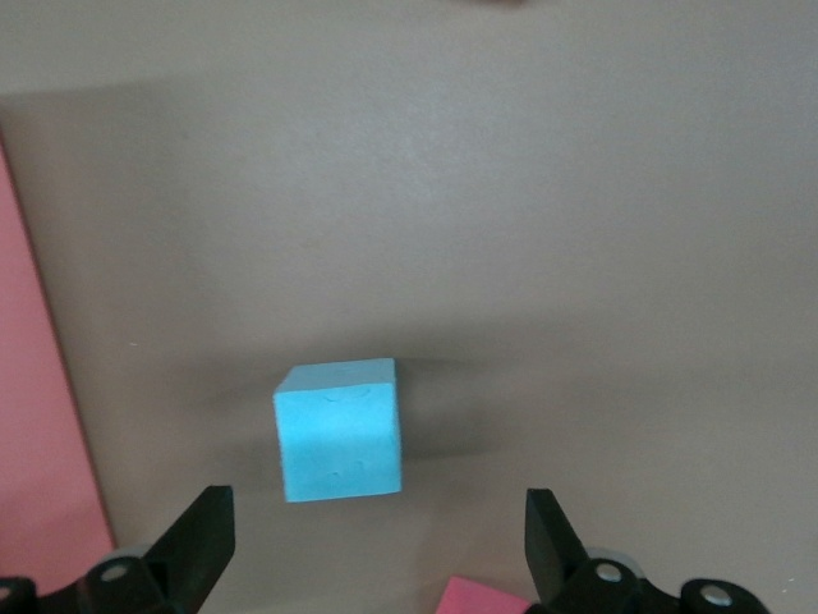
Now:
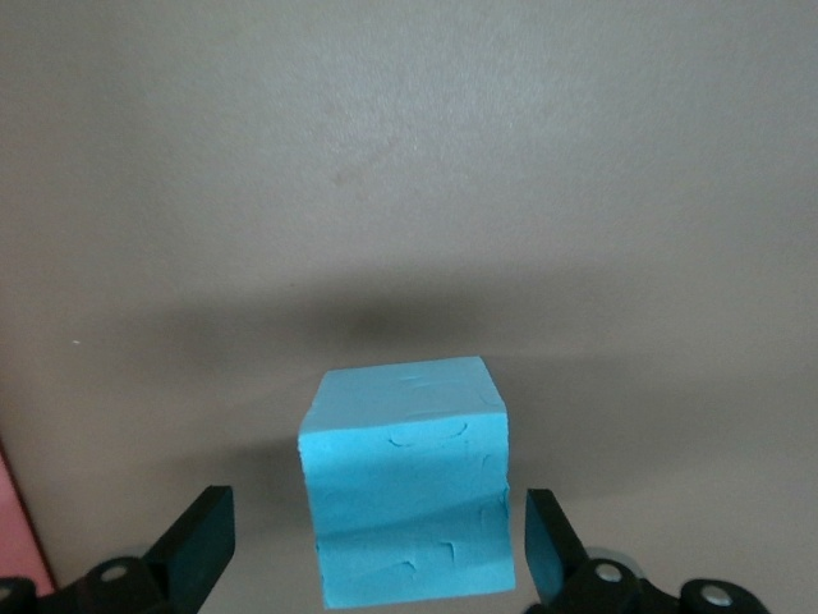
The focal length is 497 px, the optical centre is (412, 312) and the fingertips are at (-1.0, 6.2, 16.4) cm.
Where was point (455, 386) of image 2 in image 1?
[370, 372]
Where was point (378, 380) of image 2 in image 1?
[326, 370]
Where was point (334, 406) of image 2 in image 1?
[296, 381]
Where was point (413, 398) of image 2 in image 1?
[343, 378]
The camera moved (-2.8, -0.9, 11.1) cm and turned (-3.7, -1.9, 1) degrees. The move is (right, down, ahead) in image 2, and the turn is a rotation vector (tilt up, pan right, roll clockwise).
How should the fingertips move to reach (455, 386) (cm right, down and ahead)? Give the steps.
Match in image 1: (370, 372)
Lens distortion: small
Corrected for the turn = (370, 372) rotated by (3.7, 1.9, -1) degrees = (388, 340)
Shift in x = 388 − 455 = -67 px
Pixels from centre = 388 − 412 = -24 px
Depth = (focal length × move right − pixels from centre × move ahead) ÷ shift = (497 × (-2.8) − (-24) × 11.1) ÷ (-67) = (-1391.6 − (-266.4)) ÷ (-67) = -1125.2 ÷ (-67) = 16.8 cm
Right of the camera = (x − centre x) × depth ÷ focal length = (455 − 412) × 16.8 ÷ 497 = 1.5 cm
Down from the camera = (y − centre y) × depth ÷ focal length = (386 − 312) × 16.8 ÷ 497 = 2.5 cm
From the fingertips = (right, down, depth) − fingertips = (1.5, 2.5, 16.8) − (-1.0, 6.2, 16.4) = (2.5, -3.7, 0.4) cm
If I closed now, would that point be between the fingertips? no
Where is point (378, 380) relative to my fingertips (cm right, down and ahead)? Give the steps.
Match in image 1: (326, 370)
Lens distortion: small
Corrected for the turn = (326, 370) rotated by (3.7, 1.9, -1) degrees = (344, 339)
Shift in y = 339 − 380 = -41 px
Pixels from centre = 339 − 312 = 27 px
Depth = (focal length × move down − pixels from centre × move ahead) ÷ shift = (497 × (-0.9) − 27 × 11.1) ÷ (-41) = (-447.3 − 299.7) ÷ (-41) = -747 ÷ (-41) = 18.2 cm
Right of the camera = (x − centre x) × depth ÷ focal length = (378 − 412) × 18.2 ÷ 497 = -1.2 cm
Down from the camera = (y − centre y) × depth ÷ focal length = (380 − 312) × 18.2 ÷ 497 = 2.5 cm
From the fingertips = (right, down, depth) − fingertips = (-1.2, 2.5, 18.2) − (-1.0, 6.2, 16.4) = (-0.2, -3.7, 1.8) cm
If I closed now, would that point be between the fingertips? no
